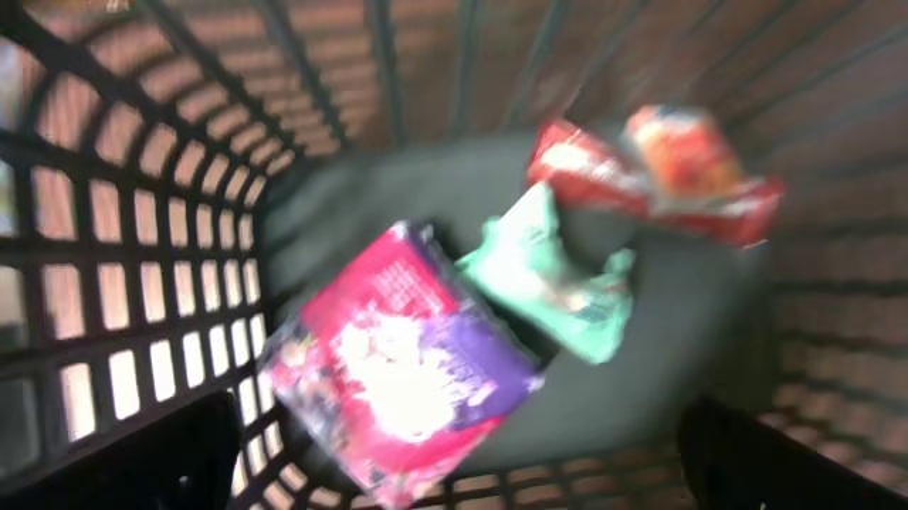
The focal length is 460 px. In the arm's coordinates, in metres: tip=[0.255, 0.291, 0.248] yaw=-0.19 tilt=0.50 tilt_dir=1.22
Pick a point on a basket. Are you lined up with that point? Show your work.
Basket: at (129, 285)
Where the gripper would land: (429, 326)
Error right in the picture ≈ -0.129 m
Error up in the picture ≈ 0.023 m
Picture right, in the arm's axes = (cos(yaw), sin(yaw)) = (cos(-0.19), sin(-0.19)) = (0.982, -0.189)
Picture up, in the arm's axes = (-sin(yaw), cos(yaw)) = (0.189, 0.982)
Move = error right * picture right + error up * picture up = -0.129 * (0.982, -0.189) + 0.023 * (0.189, 0.982) = (-0.122, 0.047) m
Goal = tip + move = (0.255, 0.291) + (-0.122, 0.047) = (0.133, 0.338) m
Length of the move = sqrt((-0.122)^2 + 0.047^2) = 0.131 m
Lined up (within 0.02 m)? 0.131 >= 0.02, so no
